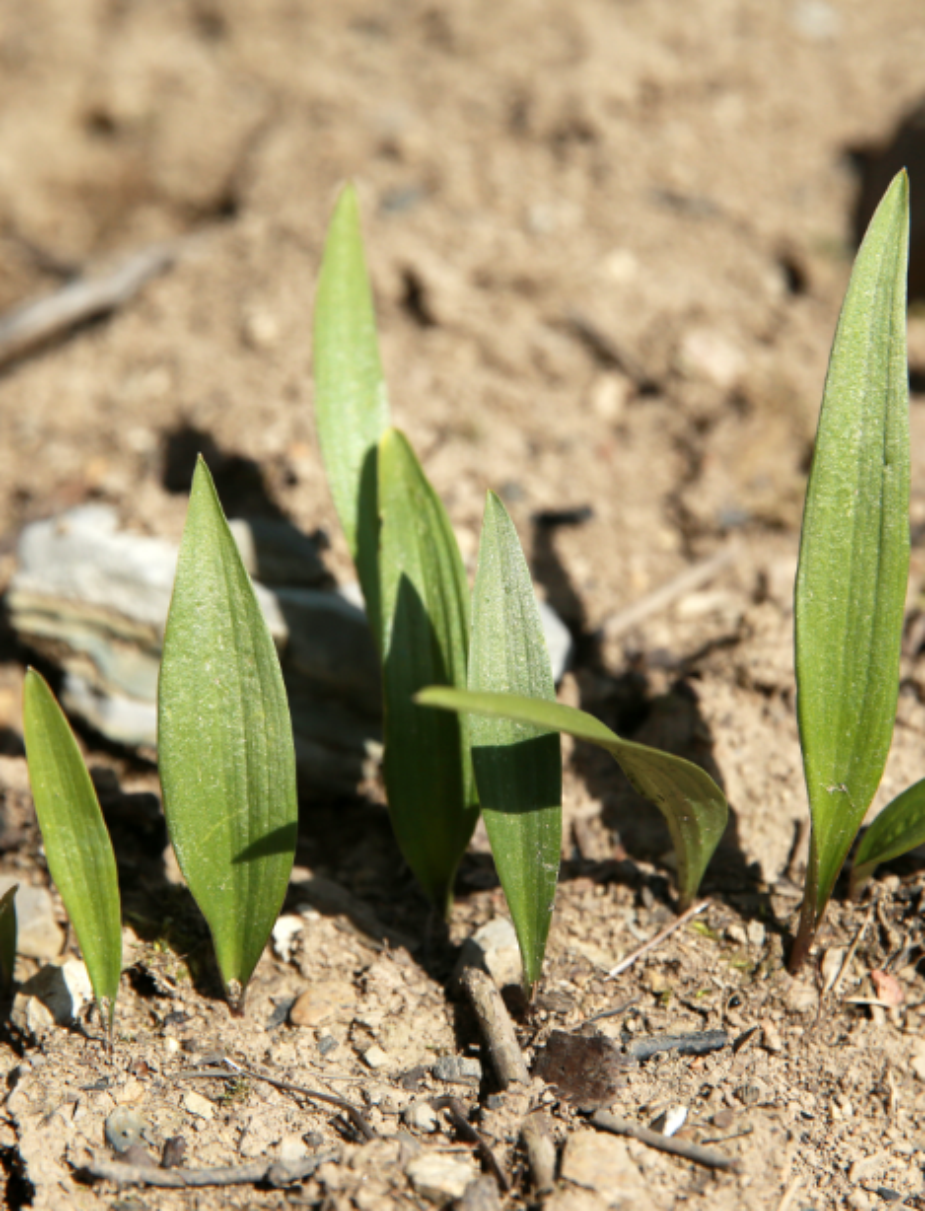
Query: The tall green leaf at (856,557) length?
Result: Along its longest axis, the tall green leaf at (856,557) measures 0.089 m.
Query: Can u tell how long the small green sprout at (75,839) is
Result: The span of the small green sprout at (75,839) along its longest direction is 0.043 m.
Query: What's the depth of the pebble at (494,953) in this frame?
Result: The depth of the pebble at (494,953) is 0.175 m.
Query: The dry stick at (206,1176): how long?
Result: The overall length of the dry stick at (206,1176) works out to 0.026 m.
Query: Work out how far the dry stick at (206,1176) is from the camera's viewpoint.
Result: From the lens, the dry stick at (206,1176) is about 0.153 m away.
